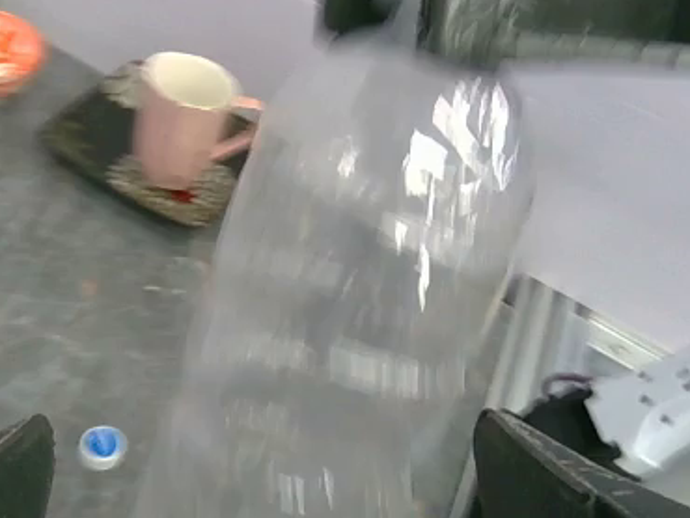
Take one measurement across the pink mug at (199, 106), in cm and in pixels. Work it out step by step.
True span ≈ 11.7 cm
Edge pixels: (190, 184), (205, 58)
Span in pixels = √((205 − 190)² + (184 − 58)²) = 127 px
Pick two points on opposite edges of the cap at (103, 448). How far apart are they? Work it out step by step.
True span ≈ 3.4 cm
Edge pixels: (79, 448), (125, 448)
Span in pixels = 125 − 79 = 46 px
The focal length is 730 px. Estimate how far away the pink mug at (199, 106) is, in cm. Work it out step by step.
Depth = focal length × true span ÷ span in pixels = 730 × 11.7 ÷ 127 = 67.3 cm
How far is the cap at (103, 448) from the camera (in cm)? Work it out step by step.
Depth = focal length × true span ÷ span in pixels = 730 × 3.4 ÷ 46 = 54.0 cm
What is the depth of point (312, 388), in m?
0.141
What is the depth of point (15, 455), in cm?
12.6
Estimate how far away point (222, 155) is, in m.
0.729
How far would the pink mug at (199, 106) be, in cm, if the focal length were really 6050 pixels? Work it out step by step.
Depth = focal length × true span ÷ span in pixels = 6050 × 11.7 ÷ 127 = 557.4 cm
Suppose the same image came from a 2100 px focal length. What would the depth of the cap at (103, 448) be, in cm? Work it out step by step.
Depth = focal length × true span ÷ span in pixels = 2100 × 3.4 ÷ 46 = 155.2 cm
